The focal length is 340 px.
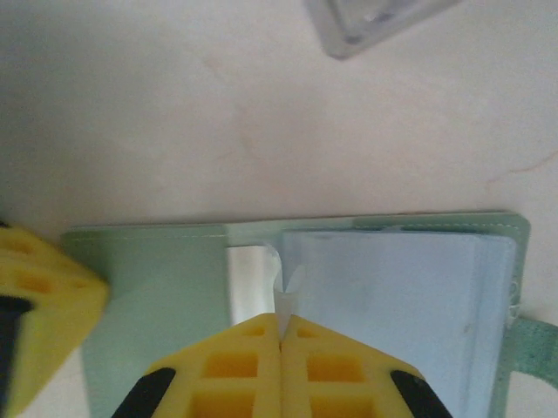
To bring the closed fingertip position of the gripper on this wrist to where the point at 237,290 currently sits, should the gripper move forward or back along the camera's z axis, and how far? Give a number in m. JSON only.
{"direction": "forward", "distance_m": 0.029}

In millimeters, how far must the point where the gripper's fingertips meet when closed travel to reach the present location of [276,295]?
22

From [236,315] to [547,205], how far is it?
115 mm

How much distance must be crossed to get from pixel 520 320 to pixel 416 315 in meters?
0.041

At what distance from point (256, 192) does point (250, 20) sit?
2.06 inches

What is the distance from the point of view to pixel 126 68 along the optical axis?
4.13 inches

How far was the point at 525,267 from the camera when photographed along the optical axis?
0.122m

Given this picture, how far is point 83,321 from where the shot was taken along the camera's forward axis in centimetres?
10.9

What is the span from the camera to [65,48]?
4.07 inches

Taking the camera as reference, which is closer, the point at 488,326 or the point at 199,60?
the point at 199,60

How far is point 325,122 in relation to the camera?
10.9 cm

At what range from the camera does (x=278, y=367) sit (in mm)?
64

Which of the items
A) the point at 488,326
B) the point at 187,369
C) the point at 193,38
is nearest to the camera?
the point at 187,369

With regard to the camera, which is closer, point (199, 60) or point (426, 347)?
point (199, 60)

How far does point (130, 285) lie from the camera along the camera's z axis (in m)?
0.122

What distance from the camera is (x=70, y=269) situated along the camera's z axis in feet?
0.372

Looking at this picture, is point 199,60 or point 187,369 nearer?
point 187,369

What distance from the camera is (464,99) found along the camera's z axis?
107 mm

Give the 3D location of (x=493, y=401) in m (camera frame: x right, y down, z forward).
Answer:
(0.086, 0.077, 0.135)

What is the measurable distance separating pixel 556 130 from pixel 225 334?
0.394ft

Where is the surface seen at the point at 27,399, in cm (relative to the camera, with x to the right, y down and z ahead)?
(-6.8, 5.1, 9.2)

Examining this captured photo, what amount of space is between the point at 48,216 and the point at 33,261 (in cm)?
1.9

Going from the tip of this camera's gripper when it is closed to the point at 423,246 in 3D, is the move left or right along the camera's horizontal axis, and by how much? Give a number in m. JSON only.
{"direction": "right", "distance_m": 0.049}

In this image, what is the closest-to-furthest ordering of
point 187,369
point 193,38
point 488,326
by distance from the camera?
point 187,369 < point 193,38 < point 488,326

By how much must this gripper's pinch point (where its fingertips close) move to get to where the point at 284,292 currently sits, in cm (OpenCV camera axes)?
(0.1, -0.5, 2.6)

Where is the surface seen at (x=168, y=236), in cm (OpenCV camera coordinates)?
(-3.8, 0.9, 11.8)

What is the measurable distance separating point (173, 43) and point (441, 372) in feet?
0.487
